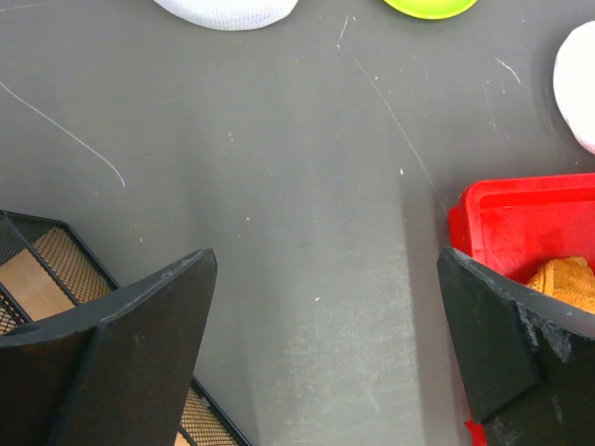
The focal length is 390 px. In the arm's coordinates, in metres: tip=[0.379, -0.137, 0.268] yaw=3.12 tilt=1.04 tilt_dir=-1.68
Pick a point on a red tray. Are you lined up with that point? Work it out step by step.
Red tray: pixel (514, 225)
Spot straight below the gripper: (295, 268)
Offset right in the picture ≈ 0.238 m
Offset up in the picture ≈ 0.045 m
Picture right, in the arm's axes = (cos(yaw), sin(yaw)) = (cos(3.12), sin(3.12)) = (-1.000, 0.022)
Picture up, in the arm's axes = (-sin(yaw), cos(yaw)) = (-0.022, -1.000)
Move = offset right × picture right + offset up × picture up = 0.238 × (-1.000, 0.022) + 0.045 × (-0.022, -1.000) = (-0.239, -0.040) m
Goal = tip + move = (0.379, -0.137) + (-0.239, -0.040) = (0.140, -0.177) m
Distance to move = √((-0.239)² + (-0.040)²) = 0.242 m
Lined up (within 0.02 m)? 0.242 ≥ 0.02, so no
